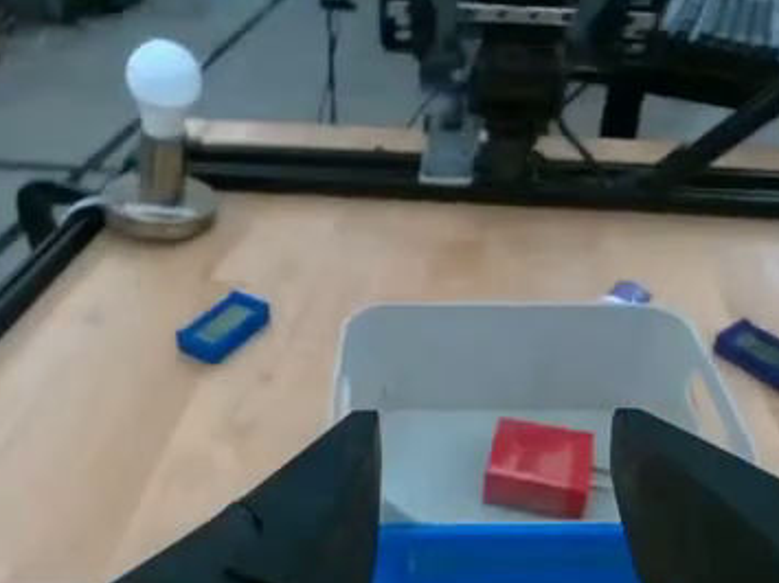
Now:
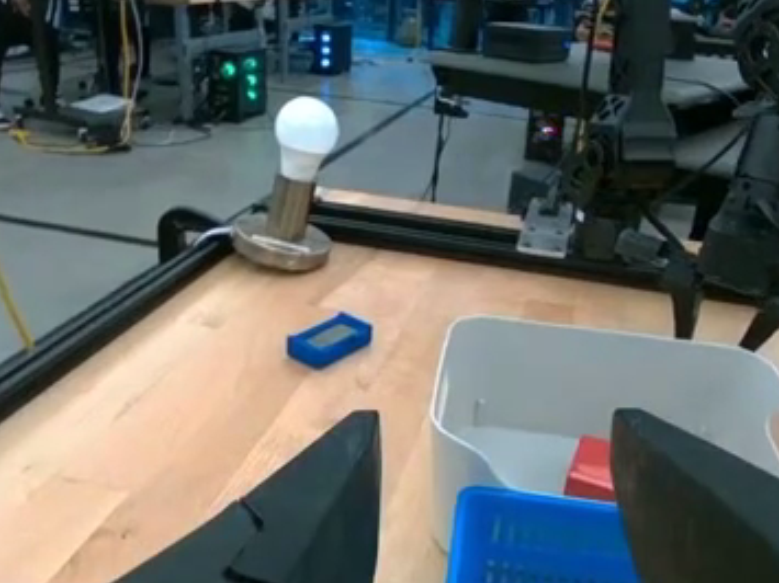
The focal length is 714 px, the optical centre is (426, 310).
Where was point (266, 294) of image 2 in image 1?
[150, 273]
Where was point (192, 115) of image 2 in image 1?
[62, 11]
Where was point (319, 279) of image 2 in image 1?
[208, 244]
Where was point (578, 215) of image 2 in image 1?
[481, 134]
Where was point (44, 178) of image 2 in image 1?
out of view
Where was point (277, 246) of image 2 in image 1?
[154, 214]
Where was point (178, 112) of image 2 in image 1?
[46, 10]
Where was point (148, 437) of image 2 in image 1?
[32, 483]
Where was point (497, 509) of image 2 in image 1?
[411, 544]
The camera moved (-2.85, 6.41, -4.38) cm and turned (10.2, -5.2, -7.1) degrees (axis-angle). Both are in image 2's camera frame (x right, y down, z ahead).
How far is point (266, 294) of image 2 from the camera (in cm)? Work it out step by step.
Same point in image 1: (150, 273)
Lens distortion: small
With the camera's turn undone = (150, 273) rotated by (-10.2, 5.2, 7.1) degrees = (220, 370)
Disparity in y = 370 - 294 = 76 px
Pixels from centre = 370 - 310 = 60 px
Depth = (focal length · move down - pixels from centre · move ahead) / disparity = (714 · 6.41 - 60 · (-4.38)) / 76 = (4576.74 - (-262.8)) / 76 = 4839.54 / 76 = 63.7 cm
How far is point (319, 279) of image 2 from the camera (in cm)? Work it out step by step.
Same point in image 1: (208, 244)
Lens distortion: small
With the camera's turn undone = (208, 244) rotated by (-10.2, 5.2, 7.1) degrees = (279, 349)
Disparity in y = 349 - 279 = 70 px
Pixels from centre = 349 - 310 = 39 px
Depth = (focal length · move down - pixels from centre · move ahead) / disparity = (714 · 6.41 - 39 · (-4.38)) / 70 = (4576.74 - (-170.82)) / 70 = 4747.56 / 70 = 67.8 cm
